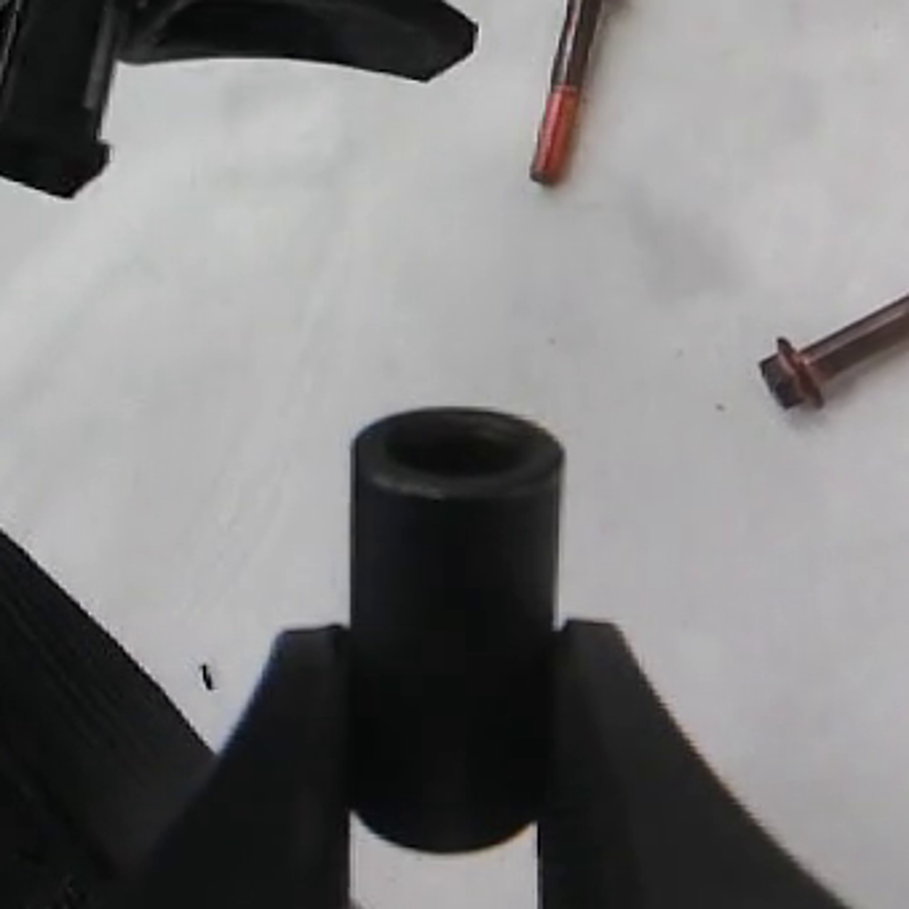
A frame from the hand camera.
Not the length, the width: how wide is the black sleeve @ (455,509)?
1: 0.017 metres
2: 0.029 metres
1: 0.017 metres

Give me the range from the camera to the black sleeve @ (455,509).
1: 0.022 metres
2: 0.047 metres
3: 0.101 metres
3: 0.101 metres

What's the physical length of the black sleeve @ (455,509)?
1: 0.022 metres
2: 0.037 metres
2: 0.037 metres

